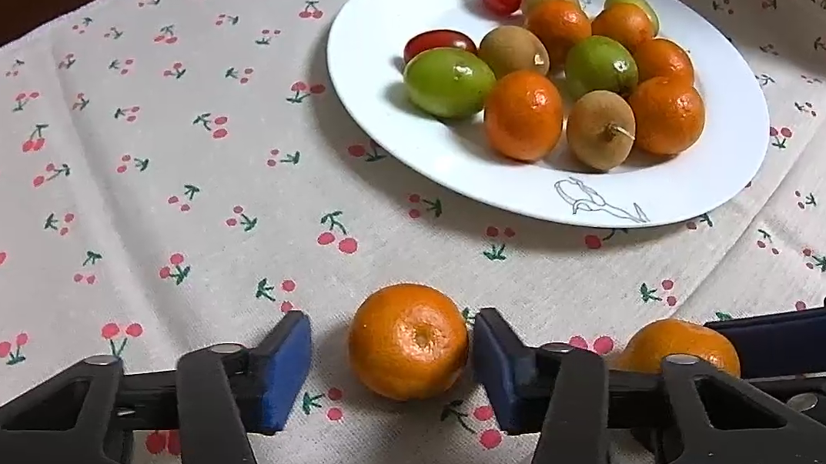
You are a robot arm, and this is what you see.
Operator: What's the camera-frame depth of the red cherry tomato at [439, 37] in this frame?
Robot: about 234 millimetres
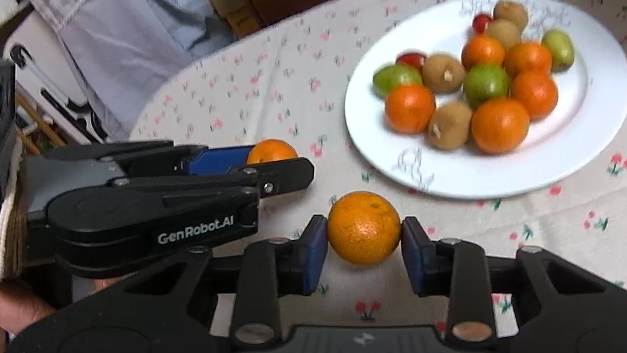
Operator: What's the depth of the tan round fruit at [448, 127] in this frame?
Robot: about 207 millimetres
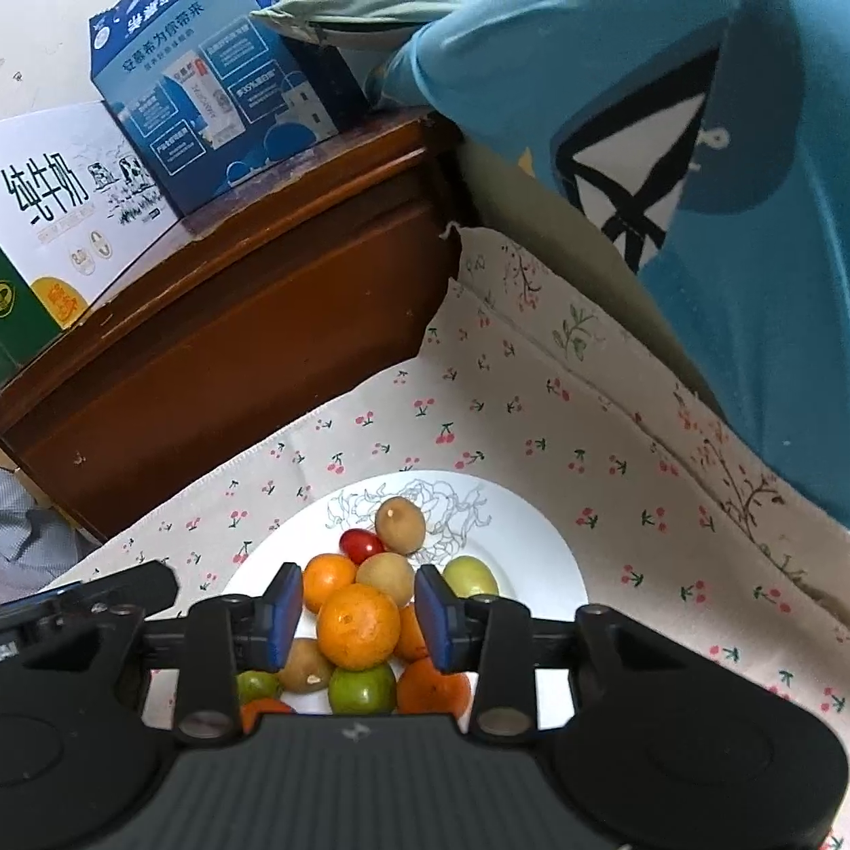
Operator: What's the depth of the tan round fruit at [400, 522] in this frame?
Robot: about 247 millimetres
